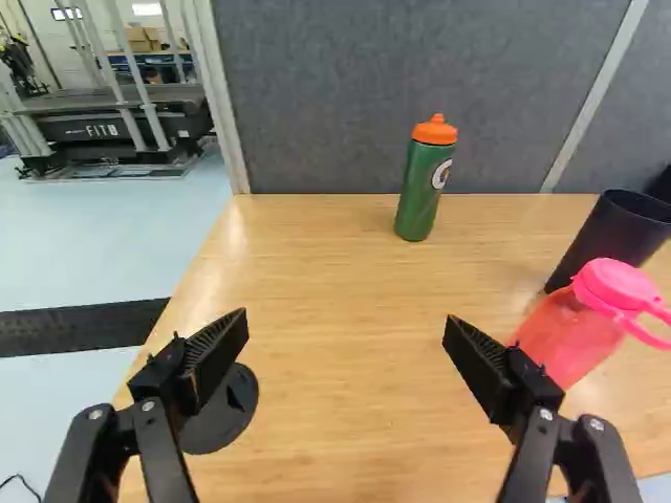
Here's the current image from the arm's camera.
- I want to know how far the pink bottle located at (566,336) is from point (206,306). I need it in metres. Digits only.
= 0.426
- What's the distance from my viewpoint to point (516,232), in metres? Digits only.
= 0.547
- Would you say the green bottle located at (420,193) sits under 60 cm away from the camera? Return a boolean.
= True
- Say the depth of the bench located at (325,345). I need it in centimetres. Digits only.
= 32.6
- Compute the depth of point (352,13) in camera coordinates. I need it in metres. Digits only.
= 0.455
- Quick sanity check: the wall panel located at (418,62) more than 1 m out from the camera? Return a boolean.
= False
